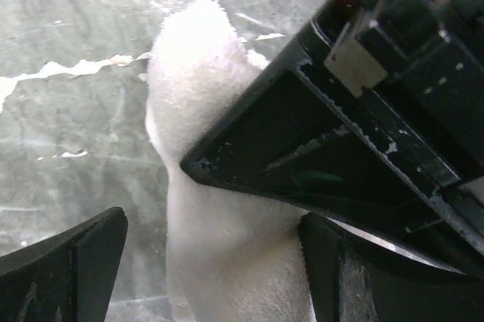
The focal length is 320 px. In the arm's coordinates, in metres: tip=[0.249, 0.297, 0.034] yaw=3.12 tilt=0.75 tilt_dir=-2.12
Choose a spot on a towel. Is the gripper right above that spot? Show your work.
Towel: at (237, 287)
Spot straight below the gripper: (210, 216)
Gap right in the image ≈ -0.001 m
Gap up in the image ≈ -0.020 m
Image right, in the arm's axes = (cos(yaw), sin(yaw)) = (cos(3.12), sin(3.12)) = (-1.000, 0.022)
Image up, in the arm's axes = (-sin(yaw), cos(yaw)) = (-0.022, -1.000)
Move = gap right · image right + gap up · image up = -0.001 · (-1.000, 0.022) + (-0.020) · (-0.022, -1.000) = (0.001, 0.020) m
Target = tip + move = (0.249, 0.297) + (0.001, 0.020) = (0.250, 0.317) m
Distance to move = √(0.001² + 0.020²) = 0.02002 m
Lined up (within 0.02 m)? 0.02002 ≥ 0.02, so no
